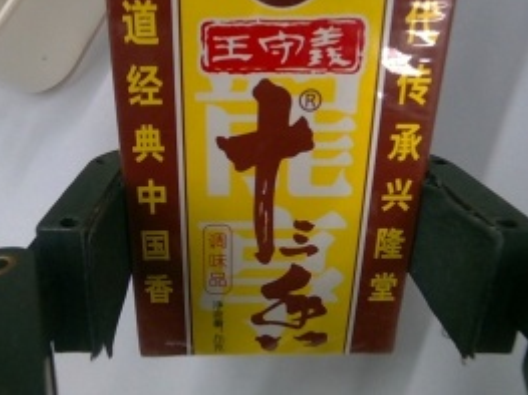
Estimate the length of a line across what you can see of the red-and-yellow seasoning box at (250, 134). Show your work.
True span: about 5.4 cm
Edge pixels: (121, 134), (430, 134)
Apparent span = 430 - 121 = 309 px
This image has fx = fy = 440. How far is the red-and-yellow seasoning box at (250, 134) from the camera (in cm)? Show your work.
Distance from the camera = focal length * true span / apparent span = 440 * 5.4 / 309 = 7.7 cm
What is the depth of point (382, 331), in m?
0.09
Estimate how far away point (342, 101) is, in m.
0.07
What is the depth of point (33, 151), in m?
0.21
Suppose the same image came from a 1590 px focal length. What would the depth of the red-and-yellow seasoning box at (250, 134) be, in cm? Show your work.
Distance from the camera = focal length * true span / apparent span = 1590 * 5.4 / 309 = 27.8 cm
